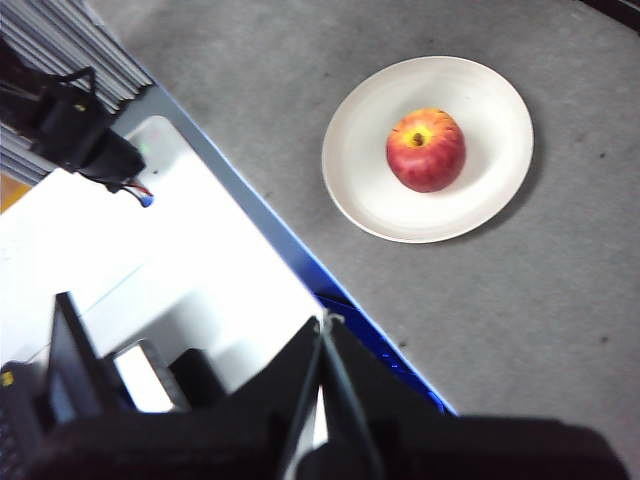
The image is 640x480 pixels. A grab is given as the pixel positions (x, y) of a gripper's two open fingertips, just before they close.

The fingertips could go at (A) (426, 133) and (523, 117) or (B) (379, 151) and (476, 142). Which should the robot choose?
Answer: B

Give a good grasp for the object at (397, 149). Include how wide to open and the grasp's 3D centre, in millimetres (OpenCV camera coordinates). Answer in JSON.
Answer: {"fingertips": [[377, 166], [475, 144]], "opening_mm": 90, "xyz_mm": [90, -77, 419]}

